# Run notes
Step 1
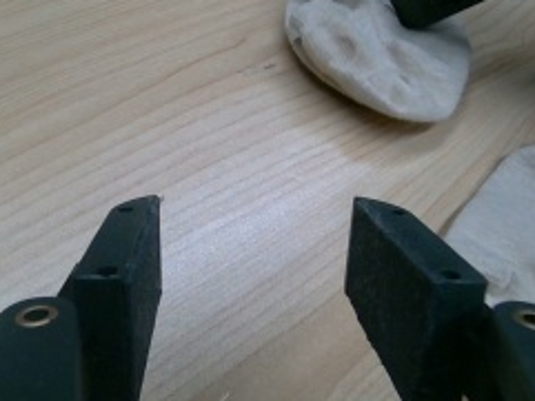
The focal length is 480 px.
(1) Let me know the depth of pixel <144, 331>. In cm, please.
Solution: 8.2 cm.
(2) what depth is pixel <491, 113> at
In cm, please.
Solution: 23.2 cm.
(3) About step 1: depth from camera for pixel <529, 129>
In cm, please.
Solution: 23.0 cm.
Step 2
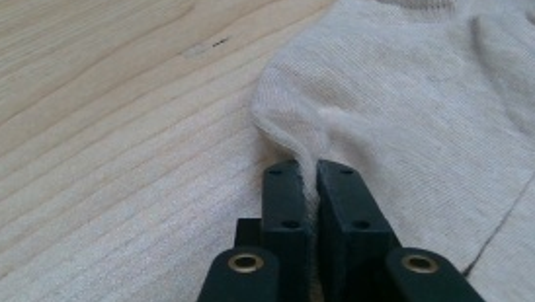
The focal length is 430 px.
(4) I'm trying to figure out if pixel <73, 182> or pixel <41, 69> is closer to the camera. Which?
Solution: Pixel <73, 182>.
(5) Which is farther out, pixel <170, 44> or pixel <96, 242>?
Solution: Pixel <170, 44>.
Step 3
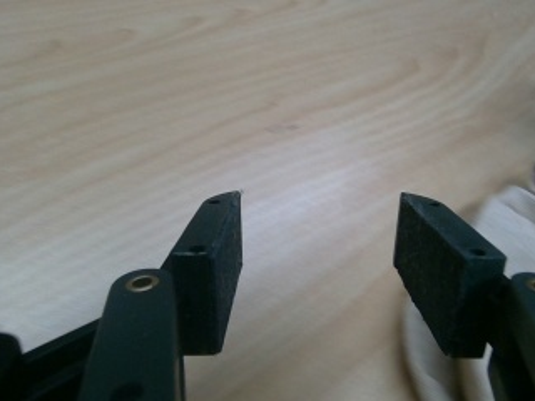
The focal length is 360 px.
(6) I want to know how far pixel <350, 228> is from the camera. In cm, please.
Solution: 18.0 cm.
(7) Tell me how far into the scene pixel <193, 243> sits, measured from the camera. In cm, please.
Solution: 7.7 cm.
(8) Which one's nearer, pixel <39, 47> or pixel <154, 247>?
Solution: Pixel <154, 247>.
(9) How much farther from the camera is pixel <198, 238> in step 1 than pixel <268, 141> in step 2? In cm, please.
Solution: 5.2 cm.
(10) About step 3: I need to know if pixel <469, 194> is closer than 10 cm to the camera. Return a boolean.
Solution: False
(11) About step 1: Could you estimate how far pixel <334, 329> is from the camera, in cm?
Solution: 15.5 cm.
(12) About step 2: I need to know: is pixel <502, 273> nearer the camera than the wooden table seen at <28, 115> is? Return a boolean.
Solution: True
